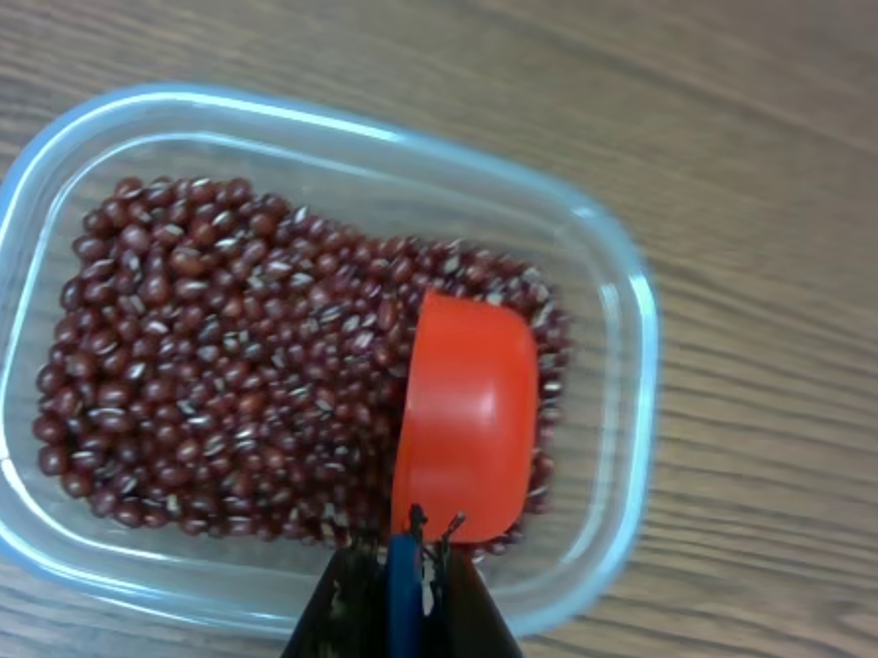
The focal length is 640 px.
Euclidean distance to the bowl at pixel (391, 179) from fingertips = 4 inches.
